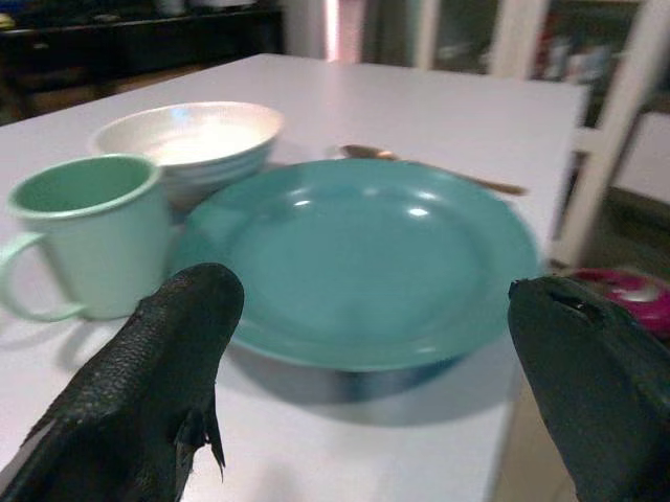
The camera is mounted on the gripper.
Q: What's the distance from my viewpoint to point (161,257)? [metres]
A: 0.271
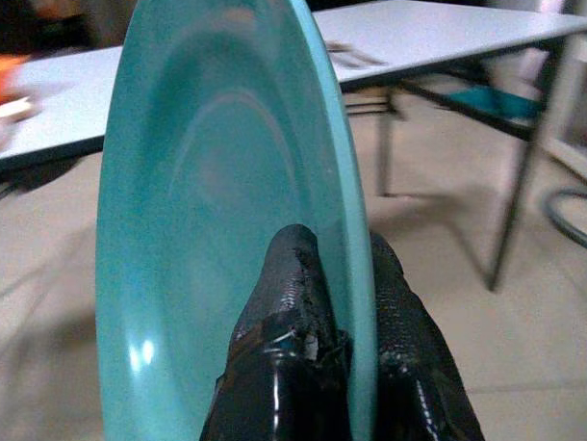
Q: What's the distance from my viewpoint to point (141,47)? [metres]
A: 0.149
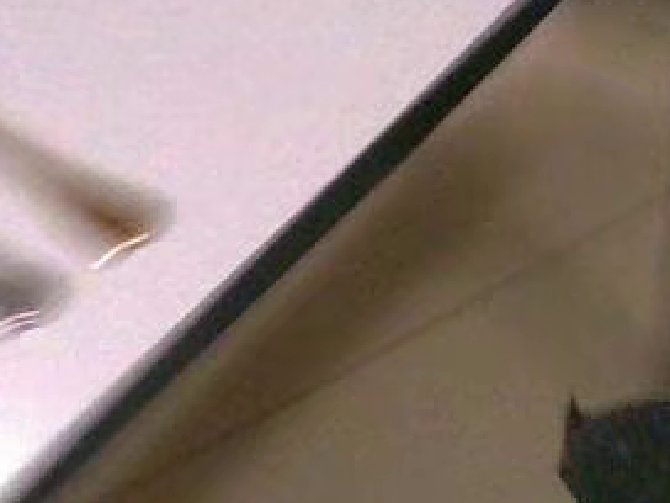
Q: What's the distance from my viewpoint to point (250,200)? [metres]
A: 0.282
